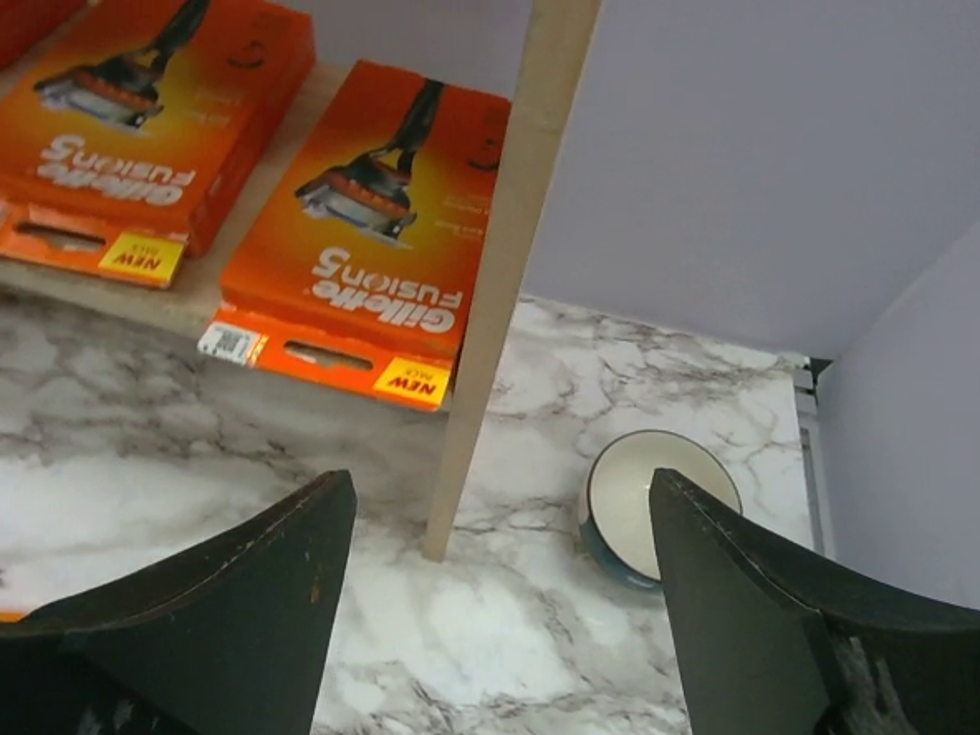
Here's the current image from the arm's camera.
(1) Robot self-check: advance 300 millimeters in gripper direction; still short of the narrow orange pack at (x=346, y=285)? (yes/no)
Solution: No
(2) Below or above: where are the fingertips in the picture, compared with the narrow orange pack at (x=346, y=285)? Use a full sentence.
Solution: In the picture, the fingertips are below the narrow orange pack at (x=346, y=285).
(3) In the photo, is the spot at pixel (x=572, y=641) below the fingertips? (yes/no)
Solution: Yes.
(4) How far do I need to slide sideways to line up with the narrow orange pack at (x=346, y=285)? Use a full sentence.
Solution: For the fingers to line up with the narrow orange pack at (x=346, y=285), the hand should shift 67 millimeters left.
